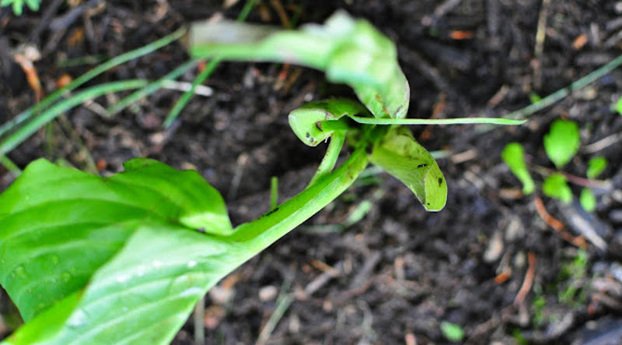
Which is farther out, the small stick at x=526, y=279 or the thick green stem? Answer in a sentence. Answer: The small stick is farther.
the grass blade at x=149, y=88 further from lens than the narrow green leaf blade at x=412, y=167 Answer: yep
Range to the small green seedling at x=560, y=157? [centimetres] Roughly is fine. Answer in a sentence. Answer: It's 35 centimeters away.
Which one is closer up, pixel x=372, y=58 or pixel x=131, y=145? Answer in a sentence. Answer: Pretty sure it's pixel x=372, y=58.
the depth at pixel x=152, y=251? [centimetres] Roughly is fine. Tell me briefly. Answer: About 24 centimeters from the camera.
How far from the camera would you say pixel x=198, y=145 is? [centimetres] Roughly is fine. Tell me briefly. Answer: Roughly 35 centimeters.
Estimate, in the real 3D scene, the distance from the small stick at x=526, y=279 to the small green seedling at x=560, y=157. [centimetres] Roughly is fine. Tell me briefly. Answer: About 6 centimeters apart.
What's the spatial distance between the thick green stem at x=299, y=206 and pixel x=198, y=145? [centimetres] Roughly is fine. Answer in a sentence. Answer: That's roughly 11 centimeters.
